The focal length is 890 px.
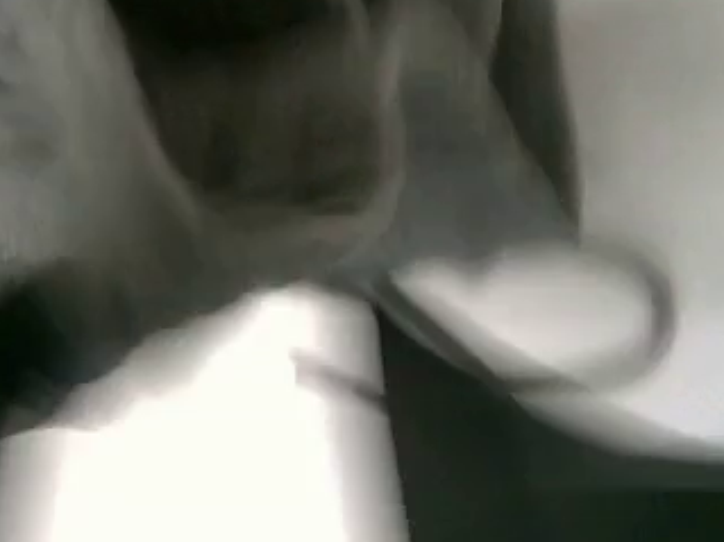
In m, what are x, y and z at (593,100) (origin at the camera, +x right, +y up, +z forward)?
(0.061, 0.046, 0.243)

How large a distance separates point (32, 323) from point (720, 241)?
202 mm

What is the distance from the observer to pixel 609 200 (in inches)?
10.16

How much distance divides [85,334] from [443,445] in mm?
71

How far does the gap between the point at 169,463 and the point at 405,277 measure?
146 millimetres

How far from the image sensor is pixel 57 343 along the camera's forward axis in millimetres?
123

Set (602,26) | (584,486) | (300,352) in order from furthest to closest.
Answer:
1. (300,352)
2. (602,26)
3. (584,486)

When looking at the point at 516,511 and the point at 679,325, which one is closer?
the point at 516,511

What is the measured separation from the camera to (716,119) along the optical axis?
23.9 cm

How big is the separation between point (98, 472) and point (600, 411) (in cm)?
21.0

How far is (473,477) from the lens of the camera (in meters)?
0.067

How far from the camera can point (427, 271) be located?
10.83 inches

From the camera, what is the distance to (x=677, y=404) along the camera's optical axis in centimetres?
29.1

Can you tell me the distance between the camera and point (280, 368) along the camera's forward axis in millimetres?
323

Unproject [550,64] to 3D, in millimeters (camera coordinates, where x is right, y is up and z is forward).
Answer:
(48, 53, 233)

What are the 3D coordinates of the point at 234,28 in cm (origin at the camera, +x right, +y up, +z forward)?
(-2.7, 5.2, 18.5)

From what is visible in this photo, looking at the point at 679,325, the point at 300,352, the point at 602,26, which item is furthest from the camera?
the point at 300,352

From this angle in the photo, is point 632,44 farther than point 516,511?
Yes

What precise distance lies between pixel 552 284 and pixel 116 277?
17.3 cm

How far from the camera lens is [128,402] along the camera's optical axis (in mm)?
353

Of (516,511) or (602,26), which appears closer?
(516,511)

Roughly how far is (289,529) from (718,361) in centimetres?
17.9

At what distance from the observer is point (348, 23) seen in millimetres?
188
